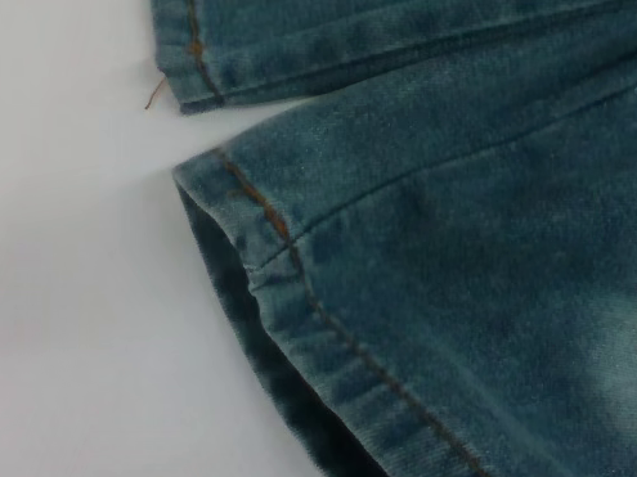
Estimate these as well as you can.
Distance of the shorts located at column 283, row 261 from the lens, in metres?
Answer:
I'd estimate 0.242 m.
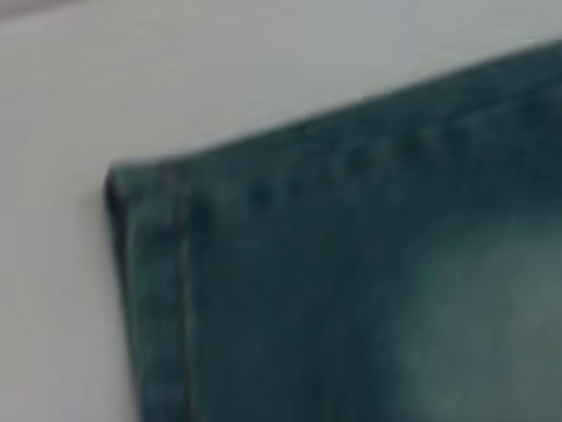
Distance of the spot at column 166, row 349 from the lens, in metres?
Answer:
I'd estimate 0.342 m.
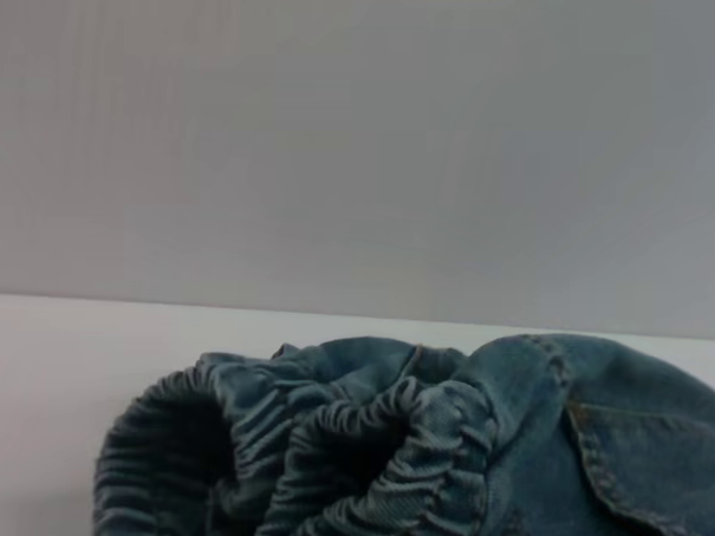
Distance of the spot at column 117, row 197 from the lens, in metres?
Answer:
I'd estimate 0.341 m.
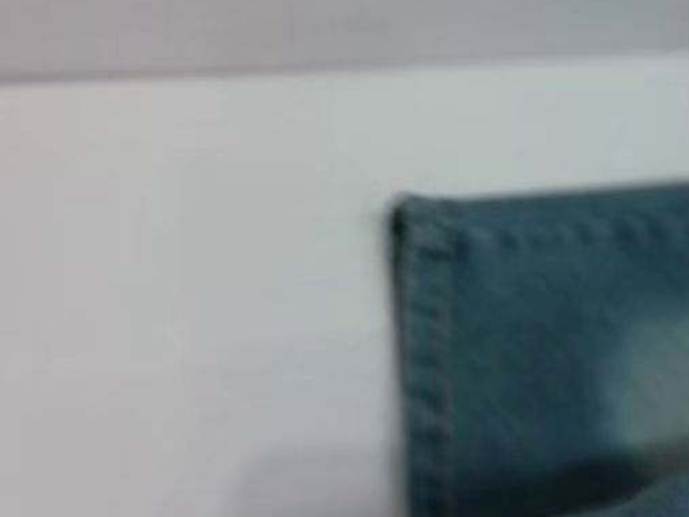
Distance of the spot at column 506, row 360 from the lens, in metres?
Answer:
I'd estimate 0.346 m.
